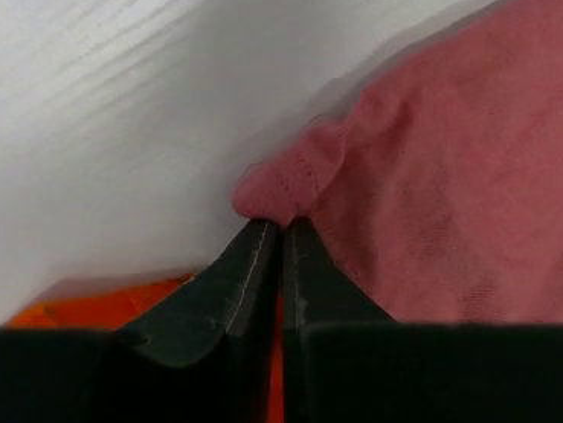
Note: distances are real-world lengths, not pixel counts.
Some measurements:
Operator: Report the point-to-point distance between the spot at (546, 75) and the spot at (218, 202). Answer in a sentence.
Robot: A straight line from the spot at (546, 75) to the spot at (218, 202) would be 0.086 m long.
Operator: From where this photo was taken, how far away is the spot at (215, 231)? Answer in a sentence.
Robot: From the viewpoint of this photo, the spot at (215, 231) is 0.154 m away.
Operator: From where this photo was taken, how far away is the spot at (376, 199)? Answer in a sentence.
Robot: Along the camera's viewing axis, the spot at (376, 199) is 0.148 m out.
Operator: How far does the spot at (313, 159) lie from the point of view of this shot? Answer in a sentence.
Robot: The range from the camera to the spot at (313, 159) is 0.142 m.
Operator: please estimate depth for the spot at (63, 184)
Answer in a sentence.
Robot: The spot at (63, 184) appears at a camera distance of 0.148 m.
